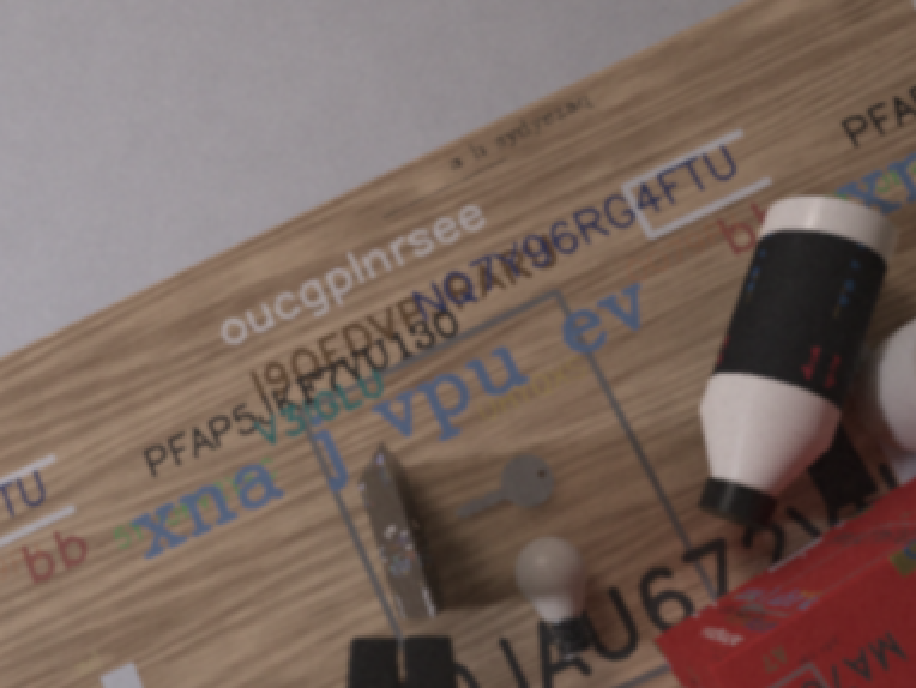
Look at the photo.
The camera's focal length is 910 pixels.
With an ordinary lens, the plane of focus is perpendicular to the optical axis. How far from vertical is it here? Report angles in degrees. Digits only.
77

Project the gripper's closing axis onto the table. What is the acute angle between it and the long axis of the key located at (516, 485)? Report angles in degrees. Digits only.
41

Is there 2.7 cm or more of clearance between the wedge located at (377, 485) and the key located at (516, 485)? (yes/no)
no

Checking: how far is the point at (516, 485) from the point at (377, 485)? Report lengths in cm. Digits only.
8.0

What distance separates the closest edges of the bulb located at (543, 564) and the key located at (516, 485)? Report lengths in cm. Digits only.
1.7

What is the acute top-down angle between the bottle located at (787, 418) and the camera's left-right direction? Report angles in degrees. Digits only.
70

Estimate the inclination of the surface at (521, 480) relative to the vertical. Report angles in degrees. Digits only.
90

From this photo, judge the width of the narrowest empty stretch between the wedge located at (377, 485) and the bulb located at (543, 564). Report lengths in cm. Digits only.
3.3

